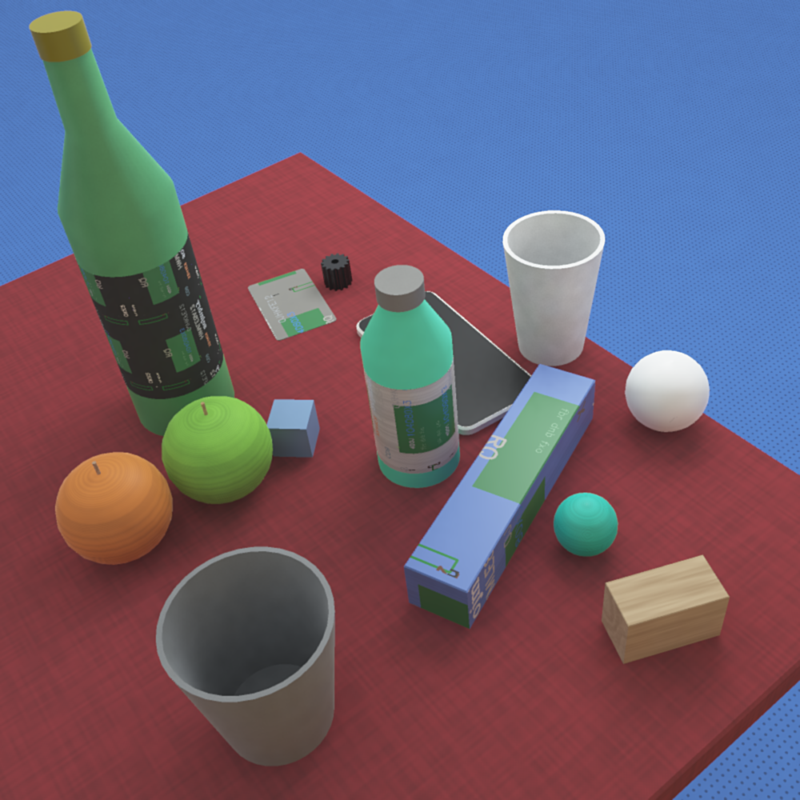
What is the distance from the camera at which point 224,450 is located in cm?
62.0

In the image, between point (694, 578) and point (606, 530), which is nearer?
point (694, 578)

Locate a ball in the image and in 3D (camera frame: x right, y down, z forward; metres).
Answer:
(586,524), at (0.114, 0.076, 0.579)

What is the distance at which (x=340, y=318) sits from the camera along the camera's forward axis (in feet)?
2.636

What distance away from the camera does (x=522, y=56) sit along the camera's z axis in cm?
256.3

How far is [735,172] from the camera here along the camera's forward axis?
6.748ft

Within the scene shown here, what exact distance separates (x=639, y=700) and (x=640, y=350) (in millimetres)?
1207

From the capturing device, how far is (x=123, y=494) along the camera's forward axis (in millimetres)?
595

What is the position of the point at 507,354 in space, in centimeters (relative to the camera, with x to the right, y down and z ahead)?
(8.5, -3.6, 75.1)

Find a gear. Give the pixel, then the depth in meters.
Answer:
(337, 272), 0.820 meters

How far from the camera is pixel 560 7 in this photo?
9.095ft

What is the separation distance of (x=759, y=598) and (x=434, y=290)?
0.378 meters

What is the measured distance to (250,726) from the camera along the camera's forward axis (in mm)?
473

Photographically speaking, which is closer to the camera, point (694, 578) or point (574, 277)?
point (694, 578)

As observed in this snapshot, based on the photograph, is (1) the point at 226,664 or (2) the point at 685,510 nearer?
(1) the point at 226,664

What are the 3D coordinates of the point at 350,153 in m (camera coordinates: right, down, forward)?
(-0.120, -0.591, 2.270)

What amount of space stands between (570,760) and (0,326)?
0.612 metres

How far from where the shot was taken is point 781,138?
213.9cm
